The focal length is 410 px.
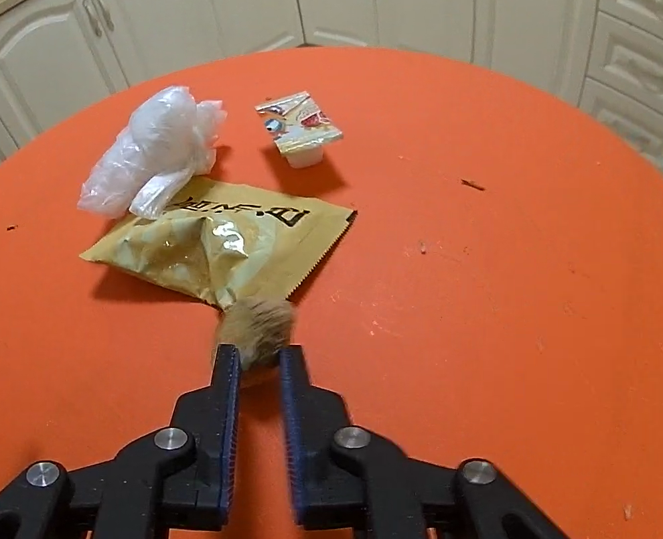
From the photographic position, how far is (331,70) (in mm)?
268

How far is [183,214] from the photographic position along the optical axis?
0.162m

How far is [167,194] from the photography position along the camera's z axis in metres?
0.177

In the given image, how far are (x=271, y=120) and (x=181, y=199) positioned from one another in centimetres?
6.1

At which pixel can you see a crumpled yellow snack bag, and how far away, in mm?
[217,242], 153 mm

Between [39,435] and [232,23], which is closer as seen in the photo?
[39,435]

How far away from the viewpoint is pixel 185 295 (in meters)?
0.162

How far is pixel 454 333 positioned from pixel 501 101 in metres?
0.169

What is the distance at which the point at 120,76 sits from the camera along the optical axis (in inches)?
43.54

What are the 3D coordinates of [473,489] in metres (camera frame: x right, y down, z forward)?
(0.029, 0.042, 0.068)

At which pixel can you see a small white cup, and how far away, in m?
(301,132), 0.191 m

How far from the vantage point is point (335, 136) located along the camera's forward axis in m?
0.189

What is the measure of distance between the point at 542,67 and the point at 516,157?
1225 millimetres

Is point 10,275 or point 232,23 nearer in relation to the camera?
point 10,275

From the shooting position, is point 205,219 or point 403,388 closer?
point 403,388

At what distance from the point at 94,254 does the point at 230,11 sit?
4.975ft

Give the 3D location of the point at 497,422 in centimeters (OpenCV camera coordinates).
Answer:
(5.8, 5.1, 12.5)

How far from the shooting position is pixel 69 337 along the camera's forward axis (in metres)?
0.151

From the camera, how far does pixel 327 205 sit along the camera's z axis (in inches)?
7.23
